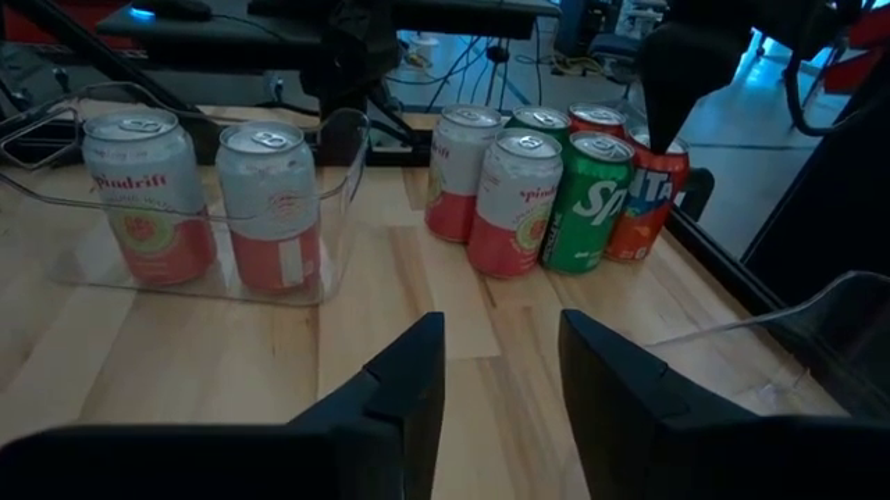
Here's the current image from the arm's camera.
Question: How far off are the gripper fingertips from the red can at (662, 168)?
Answer: 34.1cm

Question: Point the gripper at the red-and-white soda can at (467, 125): going by the camera picture, up or down?
Answer: up

Question: Determine whether the gripper is lined up with the green can at (598, 167) to a tolerance of 4cm. Yes or no?
Answer: no

